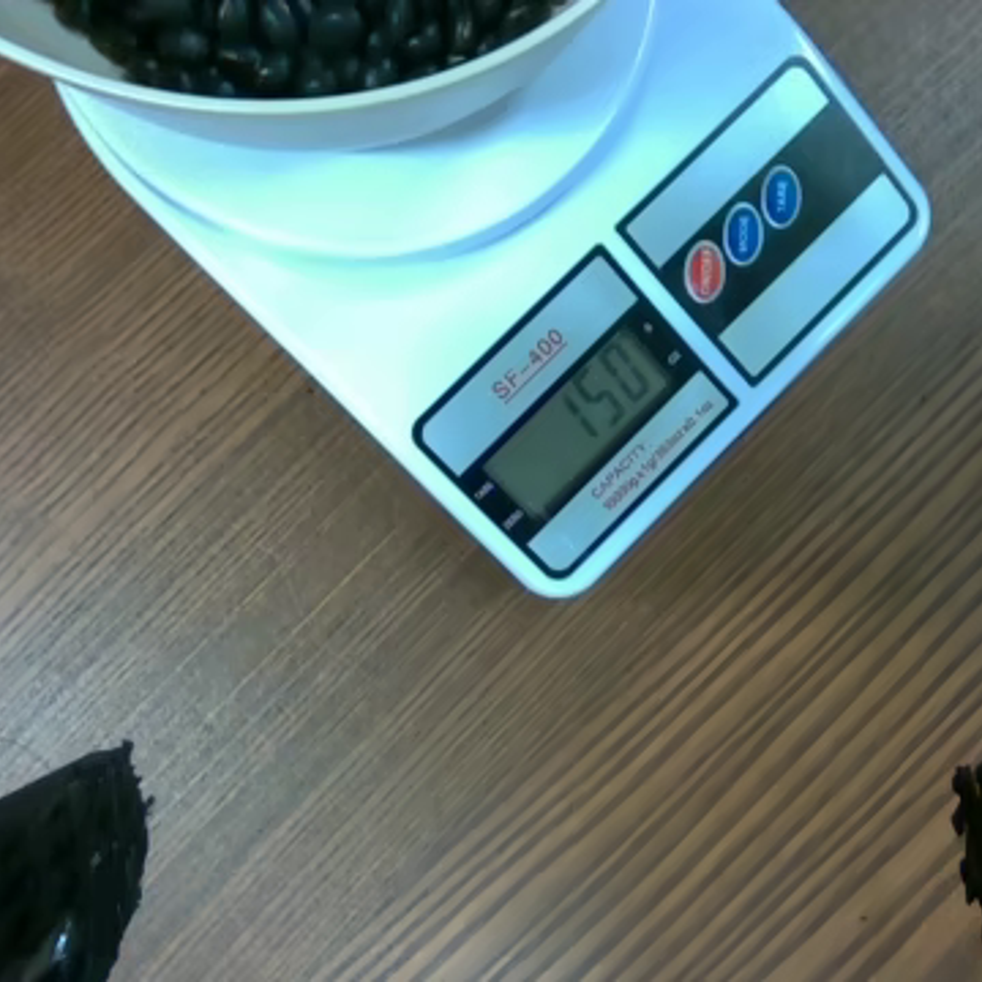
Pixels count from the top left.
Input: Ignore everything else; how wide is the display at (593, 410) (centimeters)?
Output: Approx. 2.0 cm
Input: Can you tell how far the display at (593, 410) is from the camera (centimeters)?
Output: Approx. 22.7 cm
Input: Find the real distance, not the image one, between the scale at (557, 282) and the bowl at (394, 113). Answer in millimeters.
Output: Approx. 81 mm
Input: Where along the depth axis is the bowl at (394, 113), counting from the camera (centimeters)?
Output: Approx. 14.4 cm
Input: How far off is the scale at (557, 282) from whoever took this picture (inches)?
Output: Approx. 8.7 in
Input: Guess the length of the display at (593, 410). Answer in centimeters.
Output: Approx. 5.0 cm
